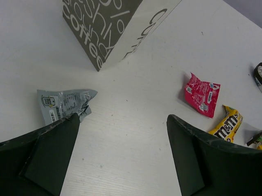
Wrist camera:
Please tell me the depth of the pink packet at (x=201, y=95) as seen from the camera. Answer: I'd estimate 15.3 in.
how far ahead along the gripper direction is the bag at (x=110, y=28) Answer: Estimated 4.5 in.
Gripper aimed at the bag at (x=110, y=28), within 0.58 in? Answer yes or no. Answer: no
What side-to-side motion aligns the claw with the pink packet at (x=201, y=95)? Answer: I'd say 7.2 in to the right.
